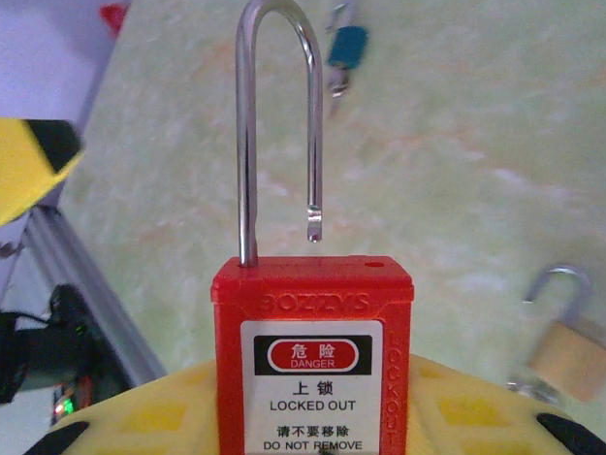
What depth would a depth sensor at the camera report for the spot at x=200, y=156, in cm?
Roughly 35.0 centimetres.
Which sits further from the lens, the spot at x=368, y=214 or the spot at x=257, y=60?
The spot at x=257, y=60.
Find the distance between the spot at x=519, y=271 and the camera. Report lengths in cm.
Roughly 17.8 centimetres.
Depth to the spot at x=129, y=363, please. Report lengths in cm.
Roughly 36.9 centimetres.
